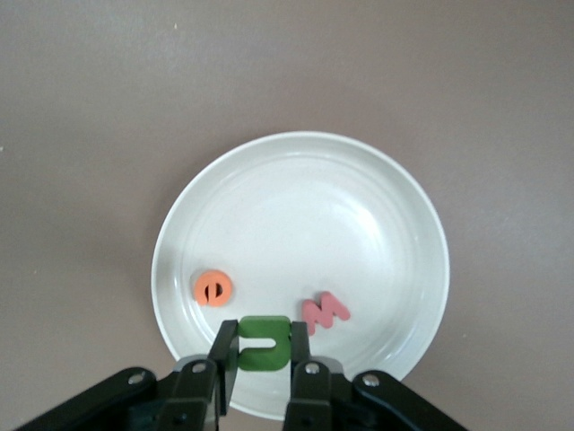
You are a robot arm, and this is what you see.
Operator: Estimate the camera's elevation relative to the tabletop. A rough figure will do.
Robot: The lens's height over the tabletop is 25 centimeters.
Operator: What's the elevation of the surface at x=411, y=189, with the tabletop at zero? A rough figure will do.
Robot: Measured up from the tabletop, the surface at x=411, y=189 is at 2 centimeters.
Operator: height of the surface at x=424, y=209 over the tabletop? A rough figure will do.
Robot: Measured up from the tabletop, the surface at x=424, y=209 is at 2 centimeters.
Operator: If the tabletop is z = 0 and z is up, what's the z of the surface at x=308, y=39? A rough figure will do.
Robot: Measured up from the tabletop, the surface at x=308, y=39 is at 0 centimeters.
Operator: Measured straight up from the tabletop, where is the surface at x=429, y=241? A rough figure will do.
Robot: Relative to the tabletop, the height of the surface at x=429, y=241 is 2 centimeters.
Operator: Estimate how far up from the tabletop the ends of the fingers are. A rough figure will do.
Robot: The tool tip's height over the tabletop is 9 centimeters.
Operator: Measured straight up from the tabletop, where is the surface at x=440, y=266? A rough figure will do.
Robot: Measured up from the tabletop, the surface at x=440, y=266 is at 2 centimeters.
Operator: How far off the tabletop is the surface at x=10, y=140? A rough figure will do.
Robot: Relative to the tabletop, the height of the surface at x=10, y=140 is 0 centimeters.
